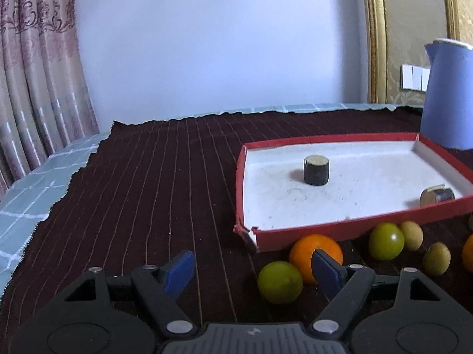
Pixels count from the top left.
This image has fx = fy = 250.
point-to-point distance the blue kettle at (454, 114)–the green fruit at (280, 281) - 48.4 centimetres
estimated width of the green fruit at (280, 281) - 3.3 centimetres
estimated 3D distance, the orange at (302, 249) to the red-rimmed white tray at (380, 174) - 20.5 centimetres
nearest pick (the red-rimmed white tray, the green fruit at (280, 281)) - the green fruit
